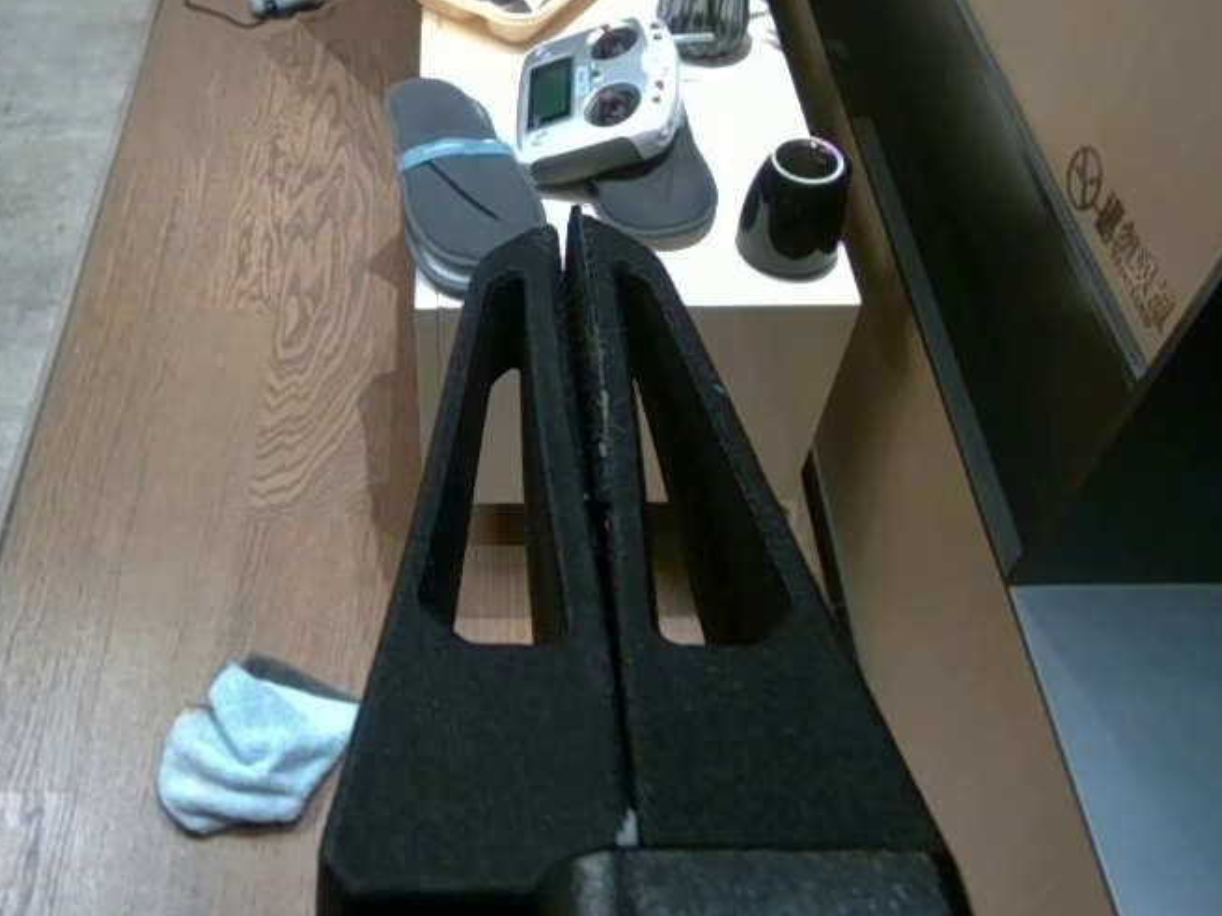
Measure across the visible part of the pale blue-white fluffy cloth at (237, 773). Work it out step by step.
Actual span ≈ 17.4 cm
Edges: (204, 835), (296, 668)
Span in the image = √((296 − 204)² + (835 − 668)²) = 191 px
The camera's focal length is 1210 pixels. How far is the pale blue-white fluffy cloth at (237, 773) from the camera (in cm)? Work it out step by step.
Depth = focal length × actual span ÷ span in the image = 1210 × 17.4 ÷ 191 = 110.2 cm
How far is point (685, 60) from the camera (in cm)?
125.4
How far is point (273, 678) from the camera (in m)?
1.191
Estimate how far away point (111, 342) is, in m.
1.506
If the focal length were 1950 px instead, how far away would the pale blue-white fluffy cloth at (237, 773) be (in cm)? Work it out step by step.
Depth = focal length × actual span ÷ span in the image = 1950 × 17.4 ÷ 191 = 177.6 cm
